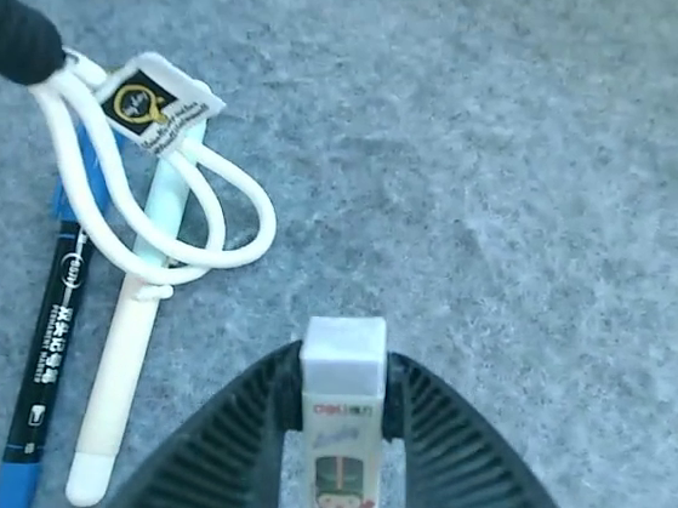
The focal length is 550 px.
> please estimate depth for the white pen at pixel column 121, row 361
(in cm)
Roughly 17.6 cm
> How far into the scene is the blue marker at pixel column 49, row 343, counting from the camera? (in cm)
Roughly 17.6 cm
> The eraser at pixel column 343, row 358 or the spot at column 183, row 216, farther from camera?
The spot at column 183, row 216
> What distance separates the spot at column 497, row 221 from the camera? (in cm)
Roughly 19.4 cm
